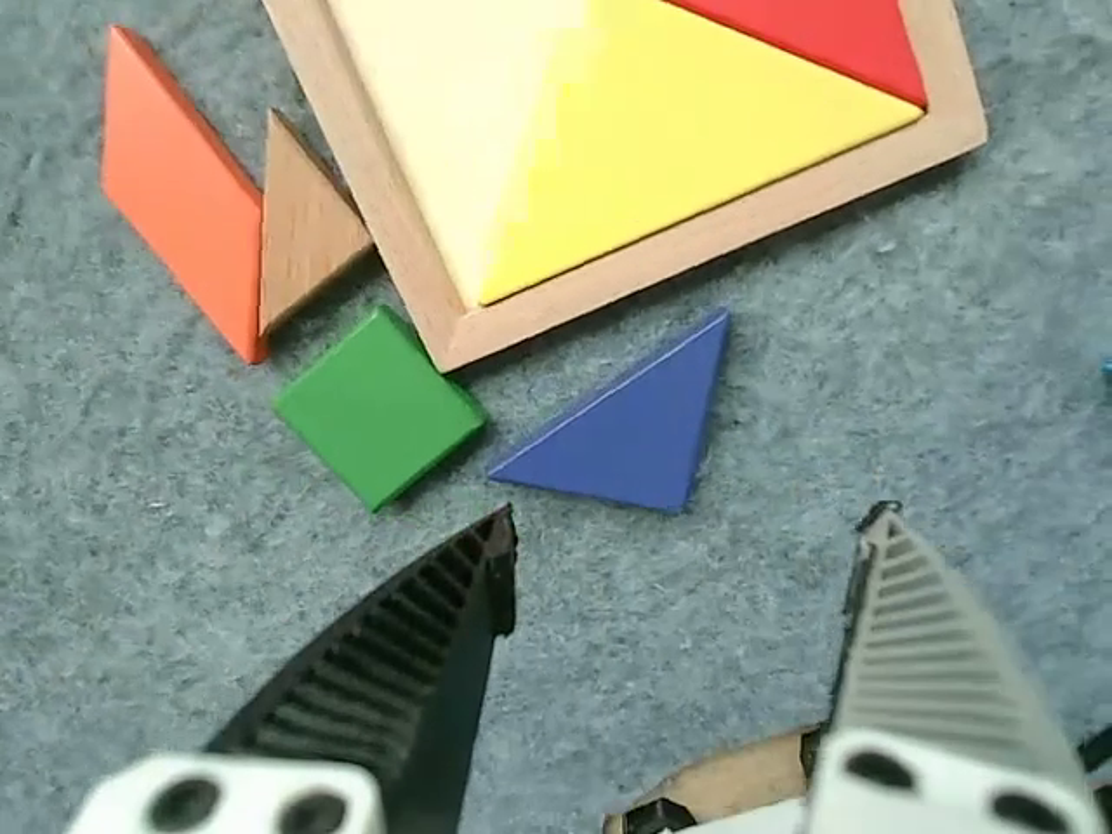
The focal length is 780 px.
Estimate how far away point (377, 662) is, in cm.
9.2
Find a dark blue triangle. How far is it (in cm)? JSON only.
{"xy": [633, 426], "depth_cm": 17.2}
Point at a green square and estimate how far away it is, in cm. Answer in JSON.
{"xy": [377, 403], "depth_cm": 17.6}
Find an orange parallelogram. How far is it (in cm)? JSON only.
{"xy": [174, 193], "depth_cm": 16.7}
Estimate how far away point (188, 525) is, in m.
0.199
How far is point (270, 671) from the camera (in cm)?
20.9
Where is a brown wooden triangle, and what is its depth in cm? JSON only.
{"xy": [304, 219], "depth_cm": 16.6}
